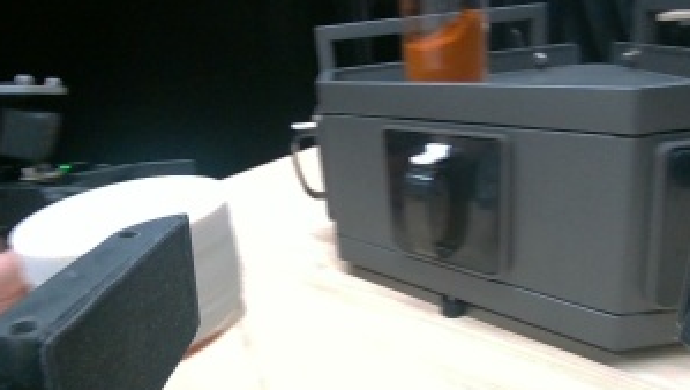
The Euclidean distance from the surface at [612, 35] to the surface at [534, 301] measures 2305 mm.
The depth of the surface at [282, 252] is 432 mm.
The depth of the surface at [612, 35] exceeds that of the surface at [534, 301] by 1877 mm.
The surface at [257, 236] is at a depth of 473 mm.
The range from the camera to the surface at [135, 58] is 1181 mm.
Seen from the camera, the surface at [481, 372] lies at a depth of 255 mm.
Between the surface at [135, 58] and the surface at [257, 236], the distance is 880 mm.
The surface at [626, 319] appears at a camera distance of 247 mm.
